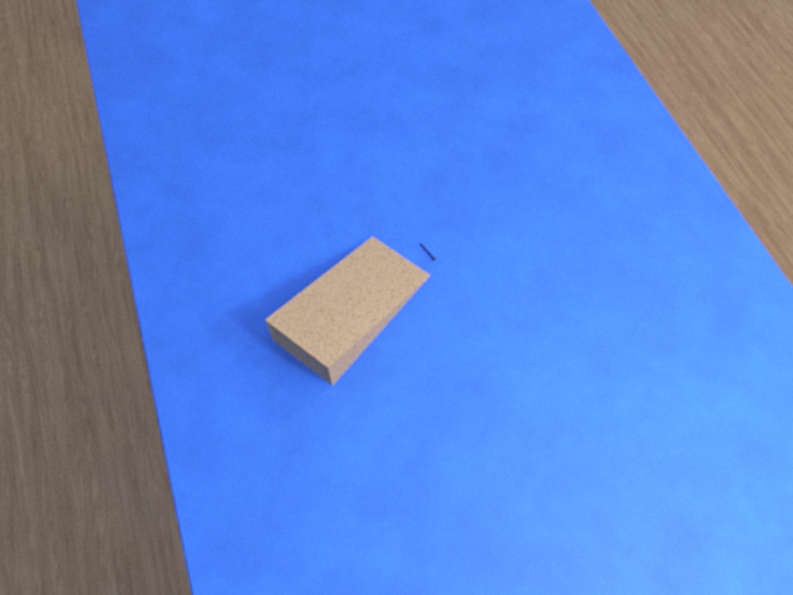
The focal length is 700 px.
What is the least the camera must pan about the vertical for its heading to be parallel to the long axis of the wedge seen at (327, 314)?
39 degrees
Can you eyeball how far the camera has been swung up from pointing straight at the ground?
28 degrees
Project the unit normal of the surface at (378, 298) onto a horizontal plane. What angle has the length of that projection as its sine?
16 degrees
